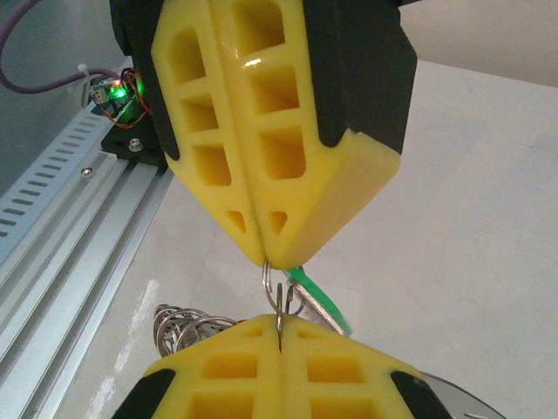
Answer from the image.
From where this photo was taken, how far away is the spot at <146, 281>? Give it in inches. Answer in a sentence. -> The spot at <146, 281> sits 10.2 inches from the camera.
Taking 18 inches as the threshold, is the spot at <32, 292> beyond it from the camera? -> No.
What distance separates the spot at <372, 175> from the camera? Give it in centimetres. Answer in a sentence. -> The camera sees the spot at <372, 175> at a depth of 7.1 centimetres.
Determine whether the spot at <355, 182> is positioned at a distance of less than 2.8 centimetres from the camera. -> No.
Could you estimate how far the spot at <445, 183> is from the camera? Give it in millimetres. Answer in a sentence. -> The spot at <445, 183> lies at roughly 370 millimetres from the camera.
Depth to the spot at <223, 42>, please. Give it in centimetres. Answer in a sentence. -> The distance from the camera to the spot at <223, 42> is 6.6 centimetres.
